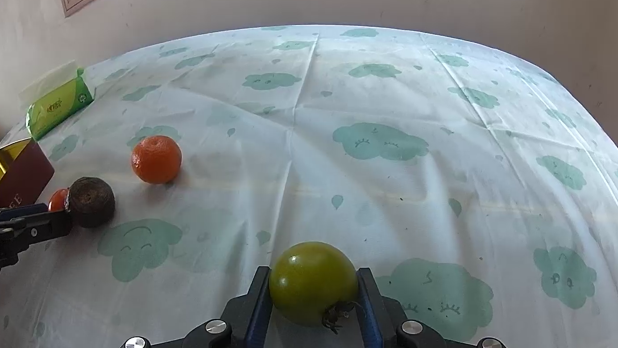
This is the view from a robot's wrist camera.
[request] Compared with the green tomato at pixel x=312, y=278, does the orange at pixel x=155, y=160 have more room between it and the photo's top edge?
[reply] no
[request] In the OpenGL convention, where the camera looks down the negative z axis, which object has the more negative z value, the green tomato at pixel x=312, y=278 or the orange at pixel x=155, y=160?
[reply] the orange
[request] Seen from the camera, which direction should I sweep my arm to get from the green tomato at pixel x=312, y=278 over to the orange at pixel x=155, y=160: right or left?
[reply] left
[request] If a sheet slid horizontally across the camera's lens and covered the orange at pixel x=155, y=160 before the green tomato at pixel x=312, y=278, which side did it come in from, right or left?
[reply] left
